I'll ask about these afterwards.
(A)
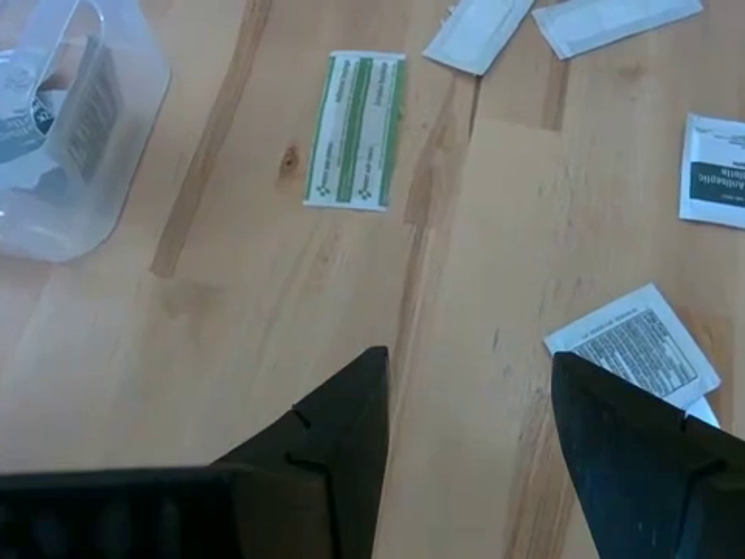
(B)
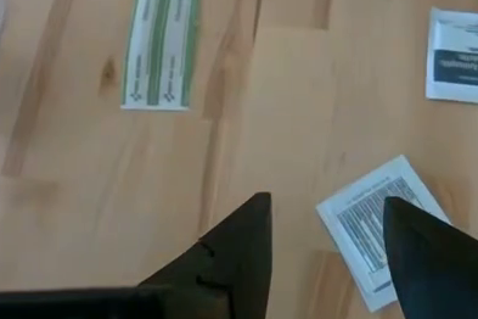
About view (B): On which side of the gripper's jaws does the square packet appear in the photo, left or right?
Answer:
right
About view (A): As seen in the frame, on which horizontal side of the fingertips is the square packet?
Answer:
right
